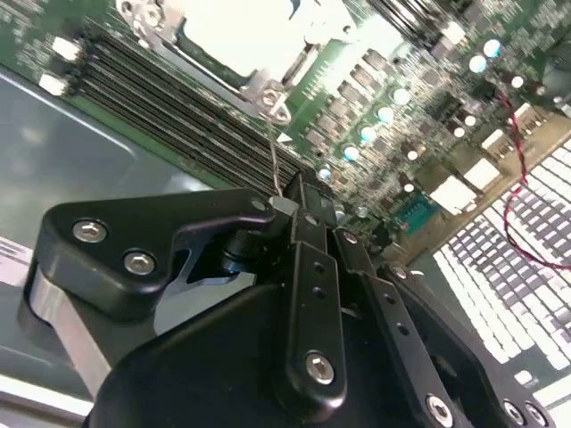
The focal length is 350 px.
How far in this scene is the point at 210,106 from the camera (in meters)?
0.200

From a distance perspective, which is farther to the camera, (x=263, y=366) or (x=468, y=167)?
(x=468, y=167)

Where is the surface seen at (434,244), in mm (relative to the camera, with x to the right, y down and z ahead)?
(93, 21, 217)

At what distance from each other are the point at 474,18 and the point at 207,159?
0.158m

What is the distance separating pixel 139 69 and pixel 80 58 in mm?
28

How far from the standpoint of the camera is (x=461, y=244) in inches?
7.94

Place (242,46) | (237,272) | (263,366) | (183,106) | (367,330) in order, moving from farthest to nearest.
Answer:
(183,106) → (242,46) → (237,272) → (367,330) → (263,366)

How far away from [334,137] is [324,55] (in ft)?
0.154

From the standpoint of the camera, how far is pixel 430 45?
0.567 feet

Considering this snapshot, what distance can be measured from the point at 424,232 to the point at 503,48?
0.370 feet

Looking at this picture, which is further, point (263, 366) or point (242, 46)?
point (242, 46)

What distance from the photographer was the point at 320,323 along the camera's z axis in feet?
0.247

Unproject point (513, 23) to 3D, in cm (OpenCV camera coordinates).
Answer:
(12.0, -9.8, 18.2)

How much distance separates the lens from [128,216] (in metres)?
0.082

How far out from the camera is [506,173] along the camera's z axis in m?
0.198

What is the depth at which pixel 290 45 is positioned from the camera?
0.180m

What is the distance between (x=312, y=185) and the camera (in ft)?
0.516

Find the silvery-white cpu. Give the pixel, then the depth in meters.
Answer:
[242,30], 0.174 meters
